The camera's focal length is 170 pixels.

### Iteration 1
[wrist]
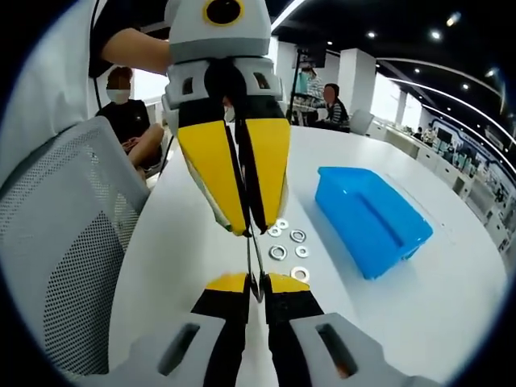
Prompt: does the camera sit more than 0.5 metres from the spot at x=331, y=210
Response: No.

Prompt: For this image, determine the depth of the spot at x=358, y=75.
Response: About 2.685 metres.

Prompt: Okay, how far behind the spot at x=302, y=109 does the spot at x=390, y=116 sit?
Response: About 1.793 metres.

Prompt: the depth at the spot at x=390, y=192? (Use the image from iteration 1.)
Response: About 0.212 metres.


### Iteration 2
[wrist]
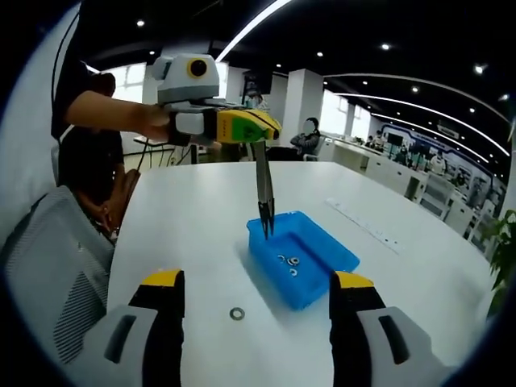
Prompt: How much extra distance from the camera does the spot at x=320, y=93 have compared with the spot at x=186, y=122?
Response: About 3.553 metres.

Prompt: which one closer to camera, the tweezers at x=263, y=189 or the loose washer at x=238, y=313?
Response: The tweezers.

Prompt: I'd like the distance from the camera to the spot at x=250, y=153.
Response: About 2.393 metres.

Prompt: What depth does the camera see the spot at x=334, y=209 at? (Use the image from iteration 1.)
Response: About 0.206 metres.

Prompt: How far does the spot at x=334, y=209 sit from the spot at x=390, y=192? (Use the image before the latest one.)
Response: About 0.113 metres.

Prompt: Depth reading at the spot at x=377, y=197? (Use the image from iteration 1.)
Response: About 0.237 metres.

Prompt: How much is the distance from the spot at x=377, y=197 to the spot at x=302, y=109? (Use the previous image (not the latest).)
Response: About 2.124 metres.

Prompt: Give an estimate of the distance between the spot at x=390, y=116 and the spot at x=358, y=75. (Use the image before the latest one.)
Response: About 2.192 metres.

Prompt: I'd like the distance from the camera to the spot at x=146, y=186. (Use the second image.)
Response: About 0.467 metres.

